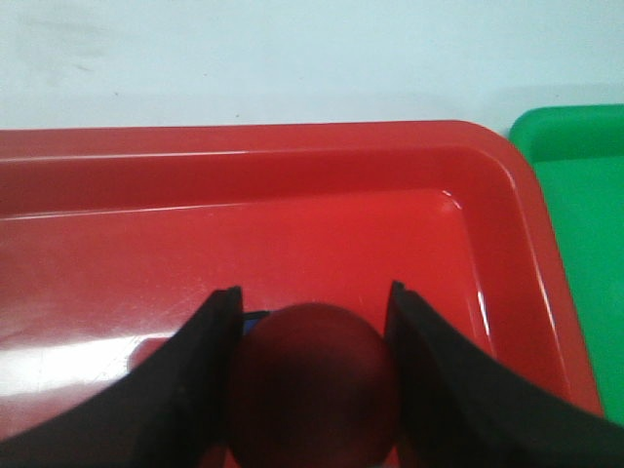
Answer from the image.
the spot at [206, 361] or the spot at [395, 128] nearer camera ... The spot at [206, 361].
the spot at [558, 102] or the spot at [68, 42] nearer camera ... The spot at [68, 42].
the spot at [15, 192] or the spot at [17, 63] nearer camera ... The spot at [15, 192].
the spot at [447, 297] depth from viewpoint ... 21.7 cm.
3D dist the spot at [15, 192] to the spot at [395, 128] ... 14.4 cm.
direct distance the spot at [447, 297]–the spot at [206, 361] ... 15.5 cm.
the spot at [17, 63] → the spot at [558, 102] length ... 26.9 cm.
